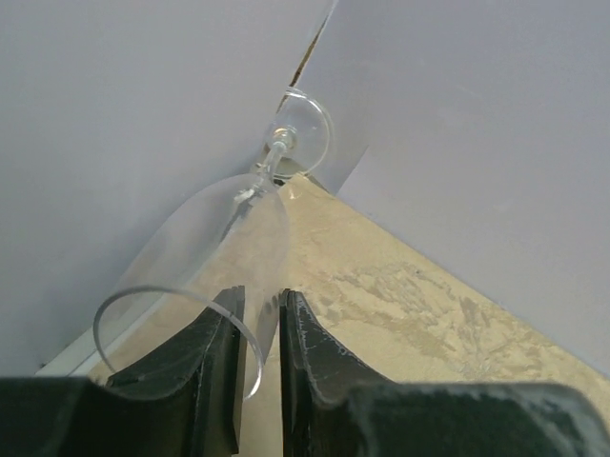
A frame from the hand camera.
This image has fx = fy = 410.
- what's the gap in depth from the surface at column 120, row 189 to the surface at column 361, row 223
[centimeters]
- Around 13.0 centimeters
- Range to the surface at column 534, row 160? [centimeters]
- Around 25.0 centimeters
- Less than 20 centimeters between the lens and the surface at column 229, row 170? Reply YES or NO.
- NO
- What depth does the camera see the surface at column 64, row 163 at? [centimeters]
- Around 12.4 centimeters
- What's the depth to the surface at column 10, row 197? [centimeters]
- Around 11.1 centimeters
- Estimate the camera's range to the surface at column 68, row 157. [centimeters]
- Around 12.5 centimeters
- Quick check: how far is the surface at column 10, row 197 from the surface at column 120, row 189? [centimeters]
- Around 5.1 centimeters
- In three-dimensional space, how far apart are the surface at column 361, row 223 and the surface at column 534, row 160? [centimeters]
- Around 11.1 centimeters
